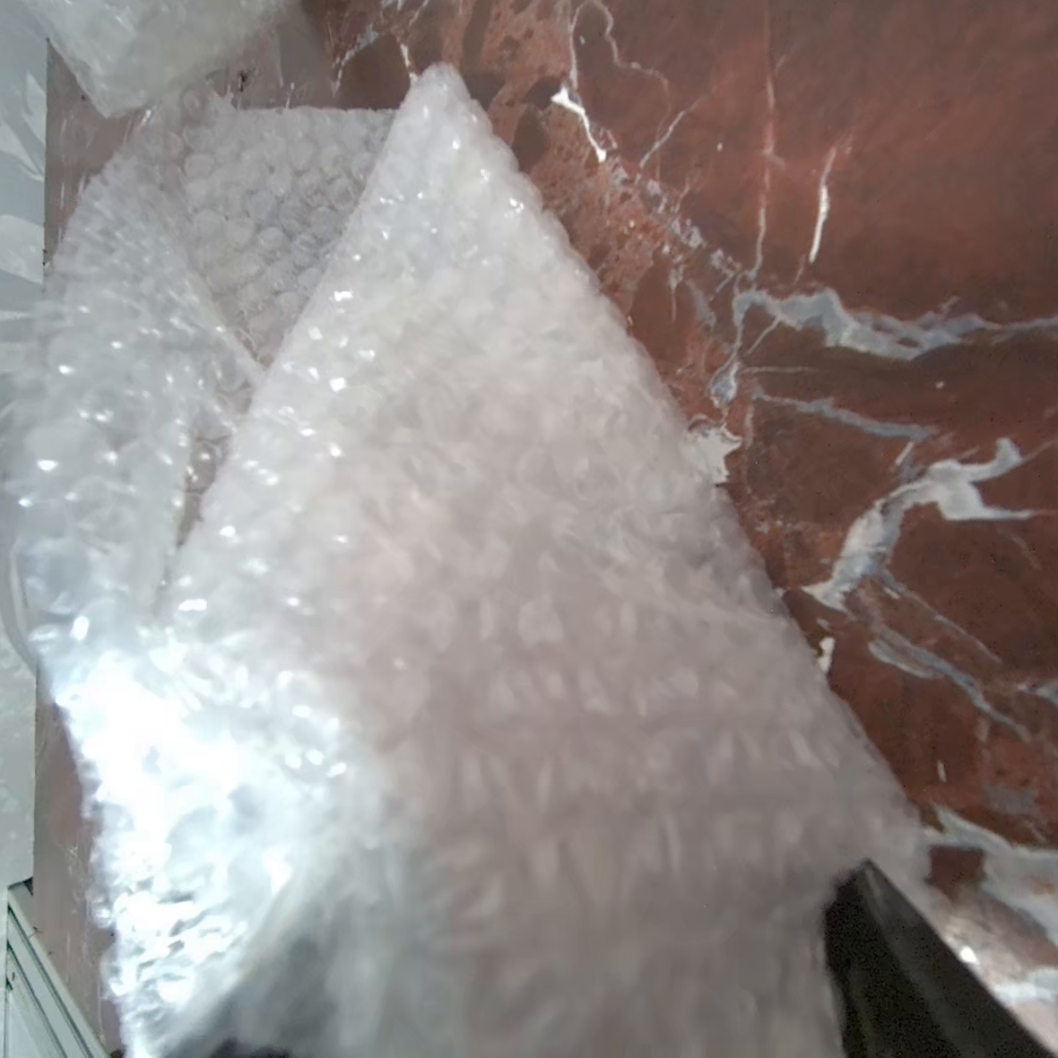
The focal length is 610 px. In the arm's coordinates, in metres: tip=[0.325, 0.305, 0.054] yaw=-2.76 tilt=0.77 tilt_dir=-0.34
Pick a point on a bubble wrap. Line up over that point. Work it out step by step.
Bubble wrap: at (135, 36)
Spot straight below the gripper: (731, 778)
Offset right in the picture ≈ -0.163 m
Offset up in the picture ≈ 0.187 m
Picture right, in the arm's axes = (cos(yaw), sin(yaw)) = (cos(-2.76), sin(-2.76)) = (-0.928, -0.372)
Picture up, in the arm's axes = (-sin(yaw), cos(yaw)) = (0.372, -0.928)
Move = offset right × picture right + offset up × picture up = -0.163 × (-0.928, -0.372) + 0.187 × (0.372, -0.928) = (0.221, -0.113) m
New position = tip + move = (0.325, 0.305) + (0.221, -0.113) = (0.546, 0.192) m
Length of the move = √(0.221² + (-0.113)²) = 0.248 m
Already lined up (within 0.02 m)? 0.248 ≥ 0.02, so no
